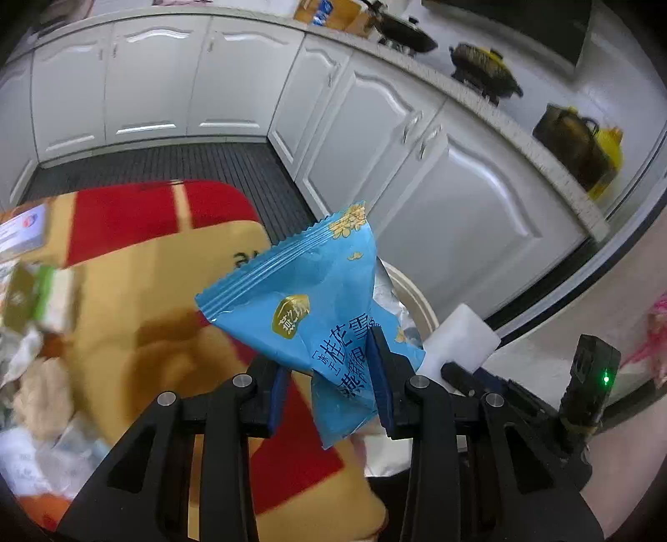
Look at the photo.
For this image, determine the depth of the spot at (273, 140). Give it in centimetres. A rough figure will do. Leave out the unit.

124

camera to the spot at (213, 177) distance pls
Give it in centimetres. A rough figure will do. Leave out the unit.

103

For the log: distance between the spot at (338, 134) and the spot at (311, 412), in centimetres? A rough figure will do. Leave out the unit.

89

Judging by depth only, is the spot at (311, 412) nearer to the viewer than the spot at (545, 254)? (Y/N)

Y

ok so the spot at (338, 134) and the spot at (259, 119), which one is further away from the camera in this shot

spot at (259, 119)

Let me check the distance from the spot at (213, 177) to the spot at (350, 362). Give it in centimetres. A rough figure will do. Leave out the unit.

117

